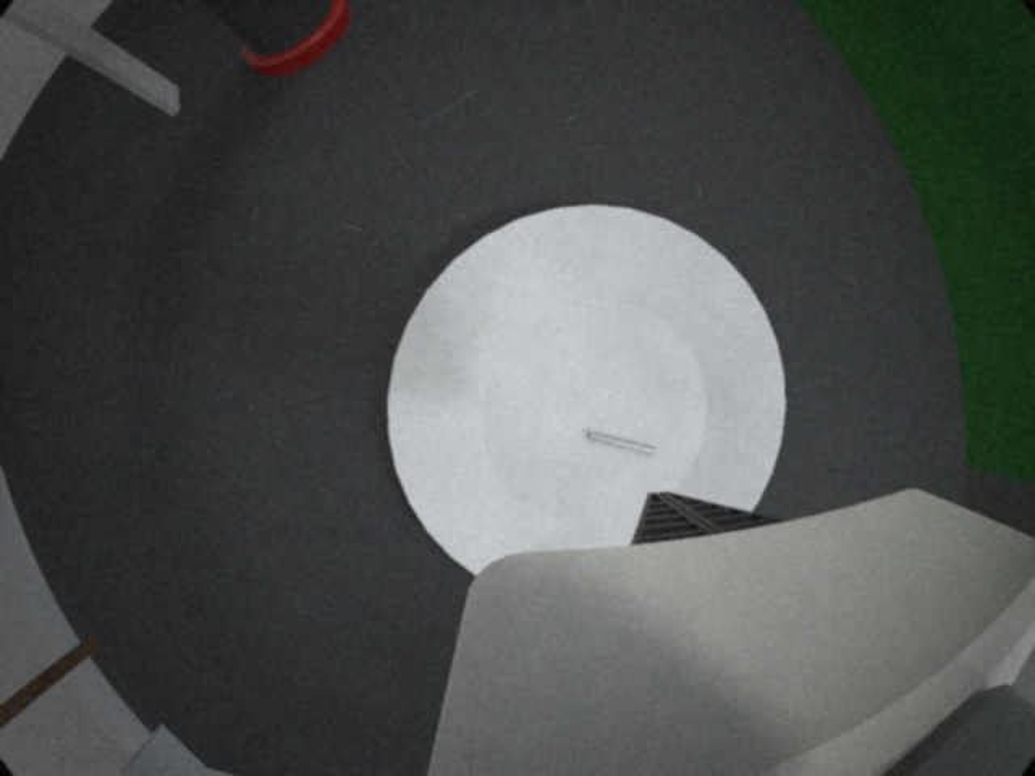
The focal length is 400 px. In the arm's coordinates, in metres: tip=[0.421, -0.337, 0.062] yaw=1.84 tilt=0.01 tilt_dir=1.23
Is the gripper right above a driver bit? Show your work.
Driver bit: pixel (621, 442)
Where the gripper would land: (608, 448)
Offset right in the image ≈ 0.006 m
Offset up in the image ≈ 0.004 m
Image right, in the arm's axes = (cos(yaw), sin(yaw)) = (cos(1.84), sin(1.84)) = (-0.266, 0.964)
Image up, in the arm's axes = (-sin(yaw), cos(yaw)) = (-0.964, -0.266)
Move = offset right × image right + offset up × image up = 0.006 × (-0.266, 0.964) + 0.004 × (-0.964, -0.266) = (-0.005, 0.005) m
Target = tip + move = (0.421, -0.337) + (-0.005, 0.005) = (0.416, -0.332) m
Length of the move = √((-0.005)² + 0.005²) = 0.007 m
Lined up (within 0.02 m)? 0.007 < 0.02, so yes
